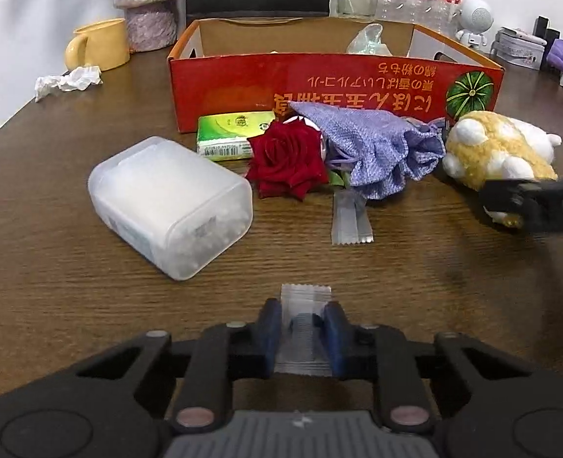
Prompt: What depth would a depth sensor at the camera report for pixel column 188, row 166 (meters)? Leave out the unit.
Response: 0.208

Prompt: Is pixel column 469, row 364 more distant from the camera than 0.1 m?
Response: nope

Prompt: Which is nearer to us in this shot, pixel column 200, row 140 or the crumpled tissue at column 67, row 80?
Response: pixel column 200, row 140

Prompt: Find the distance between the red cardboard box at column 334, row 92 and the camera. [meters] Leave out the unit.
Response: 0.310

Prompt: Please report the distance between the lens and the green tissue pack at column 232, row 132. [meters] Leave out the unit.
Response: 0.278

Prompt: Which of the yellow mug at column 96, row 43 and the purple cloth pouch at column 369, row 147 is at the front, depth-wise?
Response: purple cloth pouch

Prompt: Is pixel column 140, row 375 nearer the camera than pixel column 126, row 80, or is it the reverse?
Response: pixel column 140, row 375

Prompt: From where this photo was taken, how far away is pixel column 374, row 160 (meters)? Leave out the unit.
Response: 0.215

